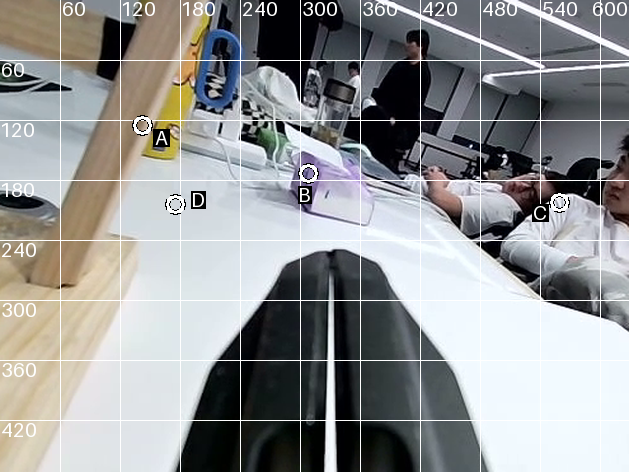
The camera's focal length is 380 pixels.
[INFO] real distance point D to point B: 21 cm
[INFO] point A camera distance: 17 cm
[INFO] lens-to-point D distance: 40 cm
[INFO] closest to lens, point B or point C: point B
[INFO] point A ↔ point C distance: 129 cm
